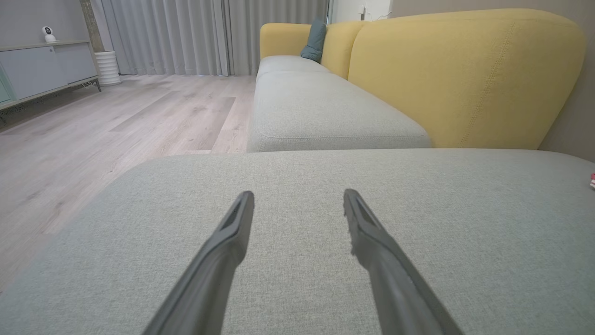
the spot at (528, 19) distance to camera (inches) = 19.9
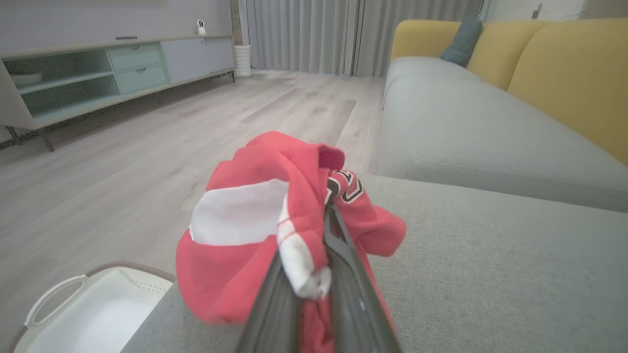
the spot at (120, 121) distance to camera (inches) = 66.2
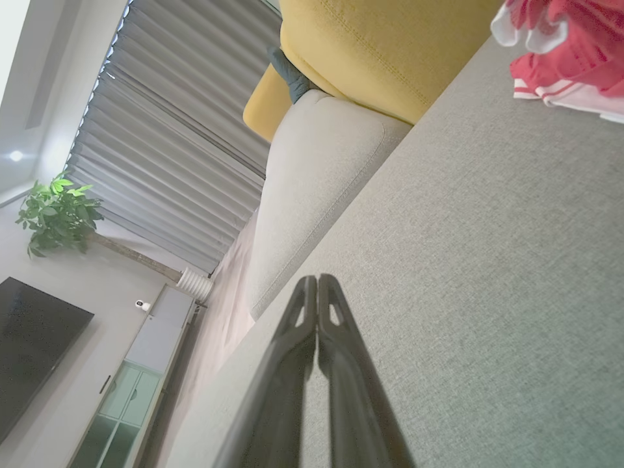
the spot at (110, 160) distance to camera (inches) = 147.9
